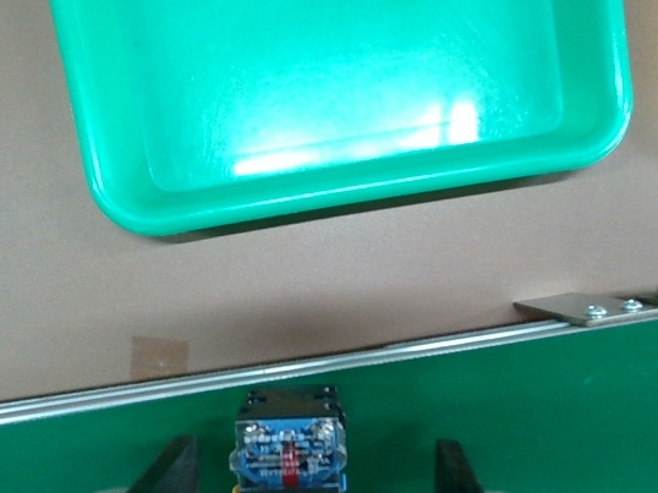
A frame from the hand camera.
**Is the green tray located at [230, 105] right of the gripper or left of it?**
left

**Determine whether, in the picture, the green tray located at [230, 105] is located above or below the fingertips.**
above

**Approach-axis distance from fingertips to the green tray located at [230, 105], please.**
89 mm

